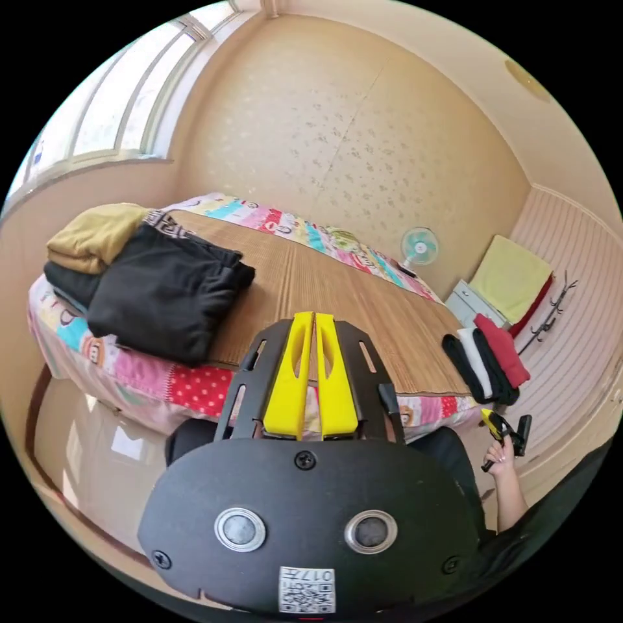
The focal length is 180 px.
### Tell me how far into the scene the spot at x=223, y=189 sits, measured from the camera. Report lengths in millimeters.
Roughly 1355 millimeters.

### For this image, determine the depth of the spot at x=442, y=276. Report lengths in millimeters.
Roughly 1934 millimeters.

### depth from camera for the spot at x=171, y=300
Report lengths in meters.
Roughly 0.253 meters.

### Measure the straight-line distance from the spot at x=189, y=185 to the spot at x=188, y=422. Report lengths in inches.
Roughly 81.7 inches.

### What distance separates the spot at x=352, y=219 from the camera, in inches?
Roughly 62.0 inches.

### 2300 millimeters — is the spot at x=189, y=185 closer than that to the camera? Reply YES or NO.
YES.

